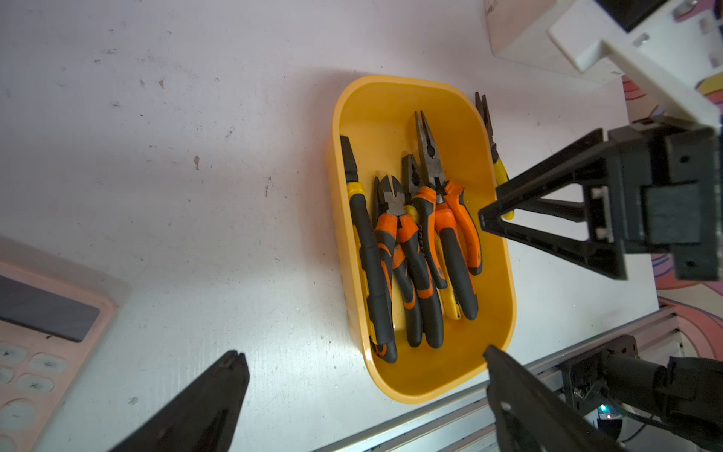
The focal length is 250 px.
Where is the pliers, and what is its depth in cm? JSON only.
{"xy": [438, 201], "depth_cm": 26.3}
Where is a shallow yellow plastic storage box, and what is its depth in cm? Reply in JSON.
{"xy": [377, 104], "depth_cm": 23.4}
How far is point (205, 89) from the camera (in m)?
0.212
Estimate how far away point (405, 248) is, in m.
0.242
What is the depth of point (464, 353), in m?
0.235
